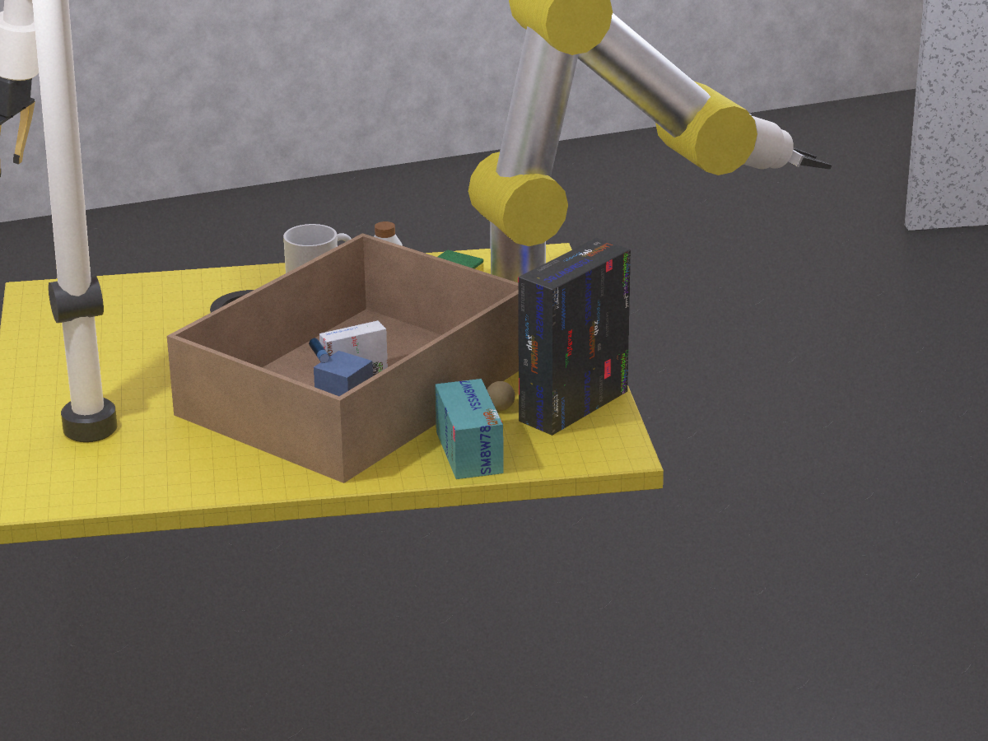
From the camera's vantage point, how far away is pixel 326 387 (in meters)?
2.966

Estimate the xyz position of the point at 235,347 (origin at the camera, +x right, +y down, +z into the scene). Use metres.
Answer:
(-0.353, -0.032, 3.025)

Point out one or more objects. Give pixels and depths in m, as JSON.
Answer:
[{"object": "ball", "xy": [501, 395], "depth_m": 2.949}, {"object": "box", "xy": [469, 429], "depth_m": 2.787}]

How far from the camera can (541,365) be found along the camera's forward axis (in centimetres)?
287.8

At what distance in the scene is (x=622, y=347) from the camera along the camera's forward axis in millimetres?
2973

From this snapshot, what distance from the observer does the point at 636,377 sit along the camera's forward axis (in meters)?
4.964

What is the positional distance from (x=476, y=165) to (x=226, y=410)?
322.5 centimetres

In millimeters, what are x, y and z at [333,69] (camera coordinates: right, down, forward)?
(-425, -799, 5873)

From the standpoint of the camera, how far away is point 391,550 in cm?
434.4

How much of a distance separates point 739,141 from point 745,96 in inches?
127.07

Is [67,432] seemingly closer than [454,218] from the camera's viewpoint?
Yes

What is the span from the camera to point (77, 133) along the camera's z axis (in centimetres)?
270.7

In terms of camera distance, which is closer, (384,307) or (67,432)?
(67,432)

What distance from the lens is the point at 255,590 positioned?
422.4 centimetres

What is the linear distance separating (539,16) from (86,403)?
31.67 inches

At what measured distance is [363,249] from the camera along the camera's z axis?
3.196 meters

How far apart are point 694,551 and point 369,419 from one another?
1.636 m
